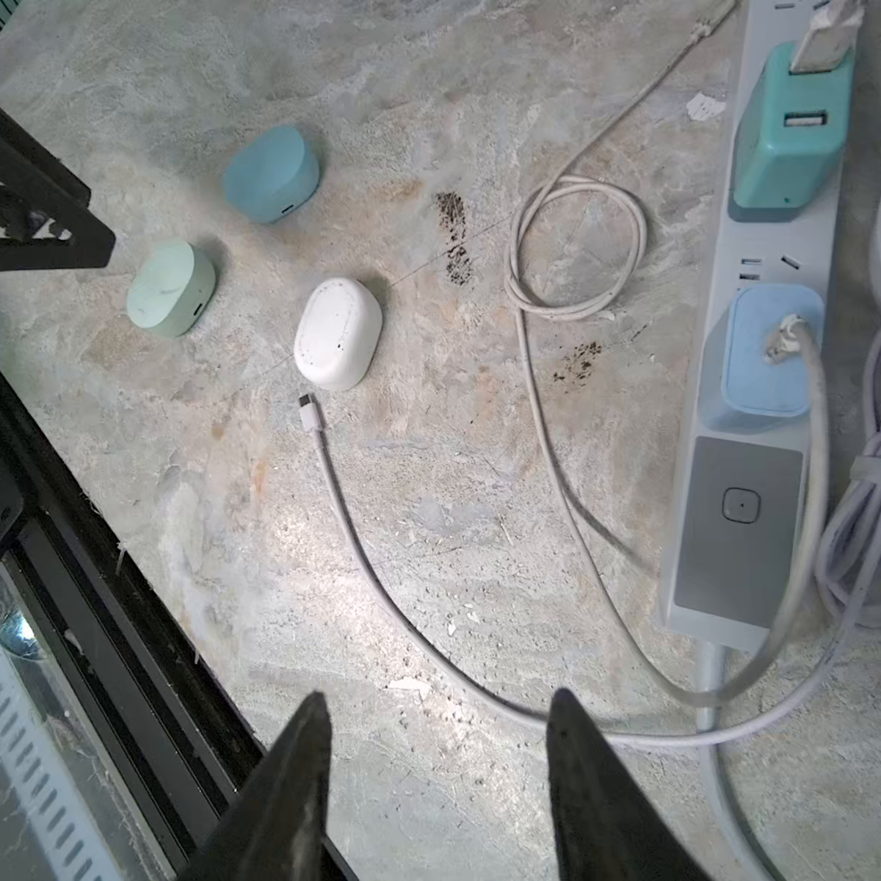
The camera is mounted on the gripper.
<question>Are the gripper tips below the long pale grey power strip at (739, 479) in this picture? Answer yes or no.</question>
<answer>Yes</answer>
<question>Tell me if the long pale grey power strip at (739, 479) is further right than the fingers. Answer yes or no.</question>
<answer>Yes</answer>
